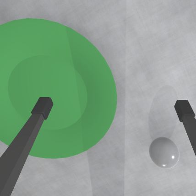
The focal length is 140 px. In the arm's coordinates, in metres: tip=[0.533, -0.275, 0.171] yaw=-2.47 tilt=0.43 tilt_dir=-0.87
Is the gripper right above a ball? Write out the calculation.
Ball: at (164, 152)
Where the gripper would land: (115, 75)
Error right in the image: about 0.068 m
Error up in the image: about -0.095 m
Image right, in the arm's axes = (cos(yaw), sin(yaw)) = (cos(-2.47), sin(-2.47)) = (-0.783, -0.622)
Image up, in the arm's axes = (-sin(yaw), cos(yaw)) = (0.622, -0.783)
Move = error right * image right + error up * image up = 0.068 * (-0.783, -0.622) + (-0.095) * (0.622, -0.783) = (-0.112, 0.032) m
Goal = tip + move = (0.533, -0.275) + (-0.112, 0.032) = (0.421, -0.243) m
Distance to move = sqrt((-0.112)^2 + 0.032^2) = 0.116 m
Lined up (within 0.02 m)? 0.116 >= 0.02, so no
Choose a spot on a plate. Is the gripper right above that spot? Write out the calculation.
Plate: at (36, 72)
Where the gripper would land: (115, 75)
Error right in the image: about -0.108 m
Error up in the image: about 0.004 m
Image right, in the arm's axes = (cos(yaw), sin(yaw)) = (cos(-2.47), sin(-2.47)) = (-0.783, -0.622)
Image up, in the arm's axes = (-sin(yaw), cos(yaw)) = (0.622, -0.783)
Move = error right * image right + error up * image up = -0.108 * (-0.783, -0.622) + 0.004 * (0.622, -0.783) = (0.087, 0.064) m
Goal = tip + move = (0.533, -0.275) + (0.087, 0.064) = (0.620, -0.211) m
Distance to move = sqrt(0.087^2 + 0.064^2) = 0.108 m
Lined up (within 0.02 m)? 0.108 >= 0.02, so no
